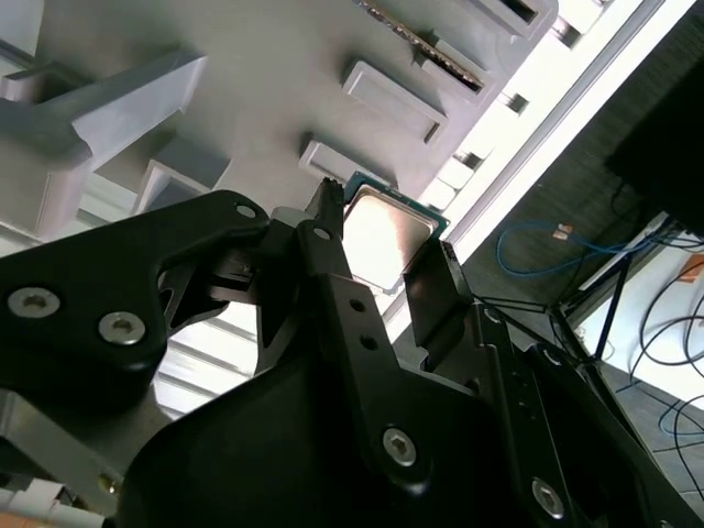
| the spot at pixel (603,208) vs the spot at pixel (446,188) nearer camera | the spot at pixel (446,188) |
| the spot at pixel (158,355) depth | 6.6 cm |
| the spot at pixel (44,68)-the spot at pixel (681,326) closer to camera | the spot at pixel (44,68) |
